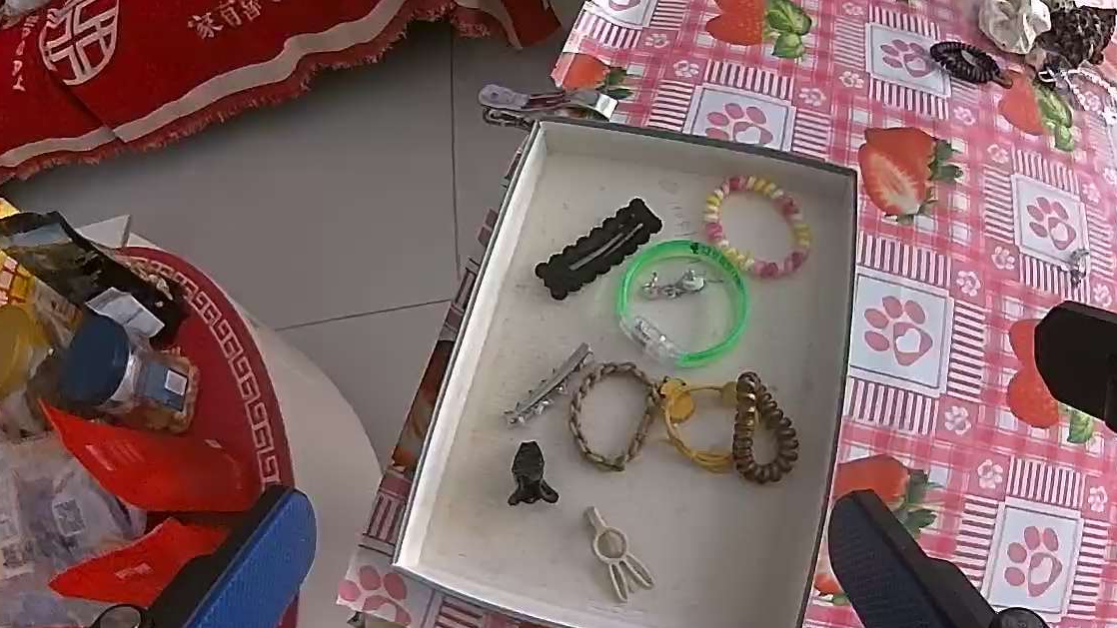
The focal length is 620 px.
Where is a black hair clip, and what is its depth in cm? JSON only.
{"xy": [592, 256], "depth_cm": 37.6}
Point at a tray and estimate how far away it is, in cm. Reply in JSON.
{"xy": [725, 548], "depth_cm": 30.9}
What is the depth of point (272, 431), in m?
0.58
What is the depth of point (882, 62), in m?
0.42
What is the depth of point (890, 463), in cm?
31.7
